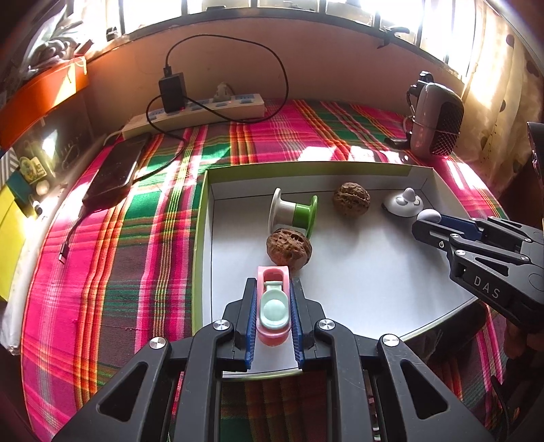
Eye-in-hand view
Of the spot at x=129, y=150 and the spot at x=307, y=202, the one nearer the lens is the spot at x=307, y=202.
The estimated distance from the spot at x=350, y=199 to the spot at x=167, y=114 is 0.322 meters.
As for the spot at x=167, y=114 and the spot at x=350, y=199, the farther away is the spot at x=167, y=114.
